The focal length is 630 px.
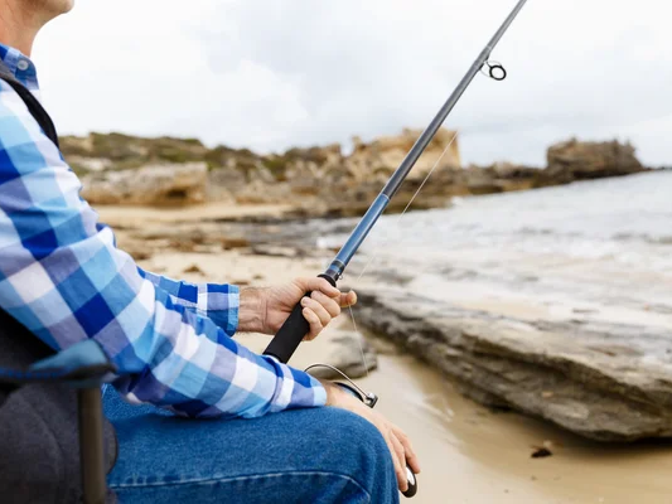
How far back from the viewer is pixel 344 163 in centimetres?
5393

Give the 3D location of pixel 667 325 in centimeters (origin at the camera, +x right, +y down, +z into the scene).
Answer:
(221, 49, 416)

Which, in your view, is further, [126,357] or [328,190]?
[328,190]

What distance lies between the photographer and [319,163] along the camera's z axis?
5910cm

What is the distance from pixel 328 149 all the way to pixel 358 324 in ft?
189

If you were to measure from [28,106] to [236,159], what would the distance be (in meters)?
50.5

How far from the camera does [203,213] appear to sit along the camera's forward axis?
22.5 meters

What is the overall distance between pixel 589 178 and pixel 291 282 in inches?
2045

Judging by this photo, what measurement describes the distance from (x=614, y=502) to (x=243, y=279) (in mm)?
4811

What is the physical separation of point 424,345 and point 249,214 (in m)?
21.7

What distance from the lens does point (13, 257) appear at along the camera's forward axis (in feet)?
3.19

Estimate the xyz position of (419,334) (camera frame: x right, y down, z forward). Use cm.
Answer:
(49, 49, 371)

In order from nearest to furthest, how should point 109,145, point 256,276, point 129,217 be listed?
point 256,276
point 129,217
point 109,145

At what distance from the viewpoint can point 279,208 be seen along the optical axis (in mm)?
30003

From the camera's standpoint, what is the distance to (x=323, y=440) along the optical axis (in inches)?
47.1

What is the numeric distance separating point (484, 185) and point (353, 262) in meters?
36.3

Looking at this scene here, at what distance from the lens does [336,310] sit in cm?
172

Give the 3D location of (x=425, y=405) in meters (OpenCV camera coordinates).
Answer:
(0.45, 0.77, 3.17)

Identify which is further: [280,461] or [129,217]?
[129,217]

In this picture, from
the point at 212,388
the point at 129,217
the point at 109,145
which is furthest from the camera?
the point at 109,145

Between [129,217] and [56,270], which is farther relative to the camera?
[129,217]

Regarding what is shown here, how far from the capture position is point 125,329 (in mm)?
1066

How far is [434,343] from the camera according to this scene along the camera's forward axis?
3515mm
